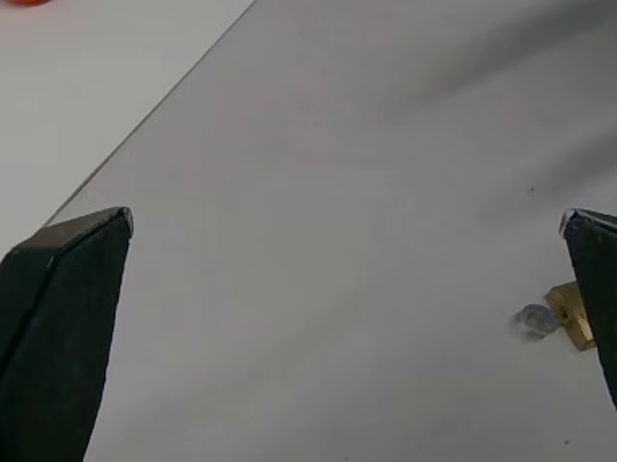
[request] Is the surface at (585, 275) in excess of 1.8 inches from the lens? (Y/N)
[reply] Y
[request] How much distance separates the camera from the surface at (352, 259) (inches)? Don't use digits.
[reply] ten inches
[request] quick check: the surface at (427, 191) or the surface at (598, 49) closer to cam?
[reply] the surface at (427, 191)
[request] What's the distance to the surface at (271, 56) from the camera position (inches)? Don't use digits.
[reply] twelve inches
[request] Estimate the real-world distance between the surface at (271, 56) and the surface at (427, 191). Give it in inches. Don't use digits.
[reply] four inches
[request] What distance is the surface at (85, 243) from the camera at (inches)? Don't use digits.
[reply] three inches
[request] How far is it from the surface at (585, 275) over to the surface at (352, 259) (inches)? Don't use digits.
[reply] six inches
